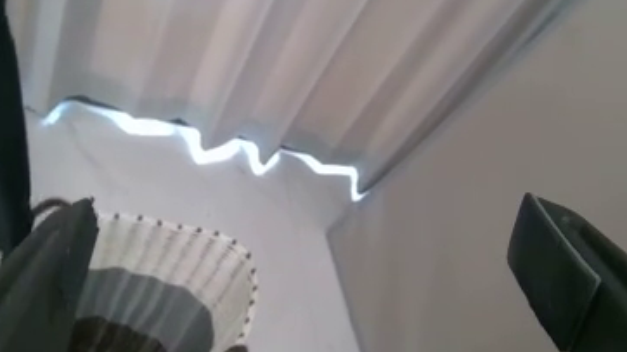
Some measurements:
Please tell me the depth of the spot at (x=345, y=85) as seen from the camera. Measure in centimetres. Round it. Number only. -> 169
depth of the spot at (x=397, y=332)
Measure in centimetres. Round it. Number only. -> 137
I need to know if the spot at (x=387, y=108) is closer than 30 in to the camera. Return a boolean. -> false
